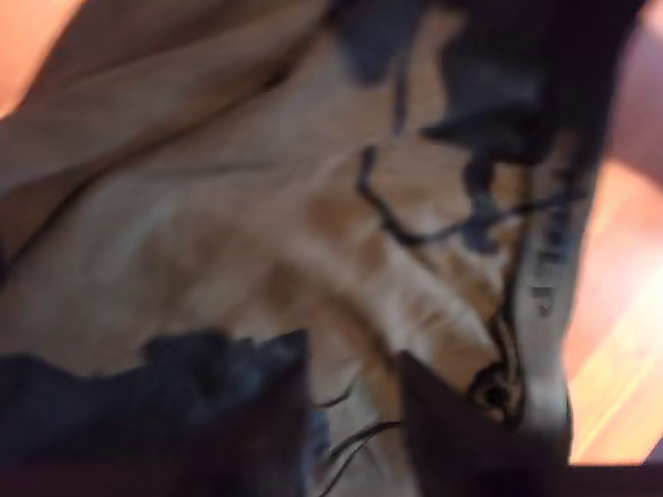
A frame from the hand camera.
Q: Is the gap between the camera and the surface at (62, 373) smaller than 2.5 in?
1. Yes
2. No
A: 2.
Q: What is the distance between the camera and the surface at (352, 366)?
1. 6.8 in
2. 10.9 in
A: 1.
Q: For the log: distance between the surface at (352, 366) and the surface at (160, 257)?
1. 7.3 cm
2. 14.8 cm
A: 1.
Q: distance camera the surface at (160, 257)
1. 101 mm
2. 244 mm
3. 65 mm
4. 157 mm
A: 4.
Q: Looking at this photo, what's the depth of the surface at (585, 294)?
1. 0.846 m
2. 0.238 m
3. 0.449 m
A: 2.
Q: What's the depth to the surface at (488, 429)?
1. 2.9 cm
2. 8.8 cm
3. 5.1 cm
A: 2.
